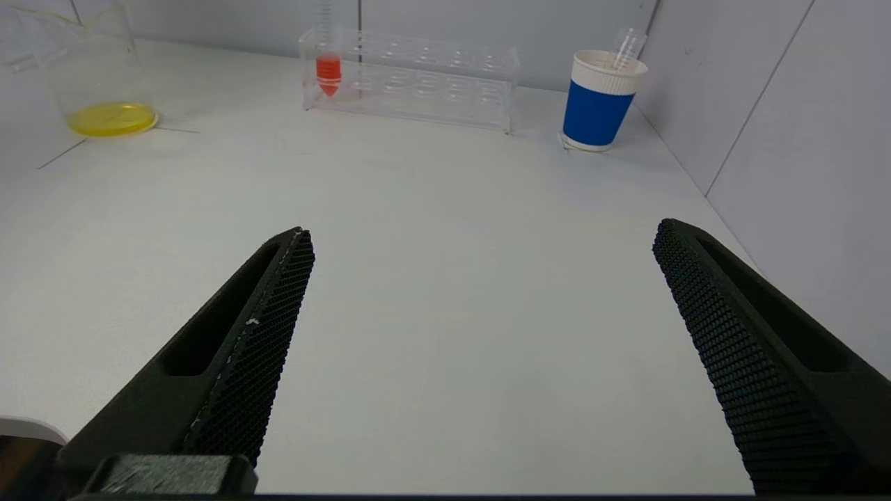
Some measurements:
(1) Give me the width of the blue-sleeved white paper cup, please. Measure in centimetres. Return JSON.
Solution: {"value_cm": 6.3}
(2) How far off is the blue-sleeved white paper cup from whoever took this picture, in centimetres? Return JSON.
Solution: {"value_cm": 45.4}
